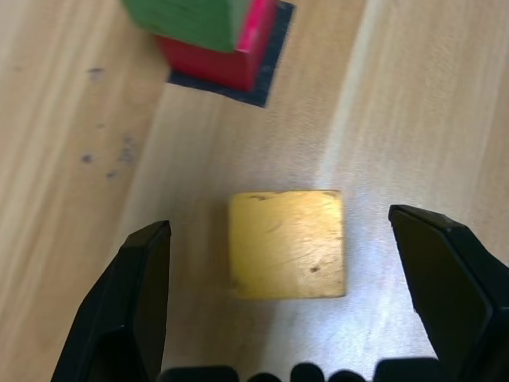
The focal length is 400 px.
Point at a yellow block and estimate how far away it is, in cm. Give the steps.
Location: (287, 244)
Edge pixels: (228, 246), (345, 243)
Apparent size = sqrt((345 - 228)^2 + (246 - 243)^2) = 117 px
Real size: about 4.2 cm
Distance from the camera = focal length * real size / apparent size = 400 * 4.2 / 117 = 14.4 cm
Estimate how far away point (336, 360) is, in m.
0.17
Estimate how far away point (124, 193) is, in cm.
18.8
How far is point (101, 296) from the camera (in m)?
0.08
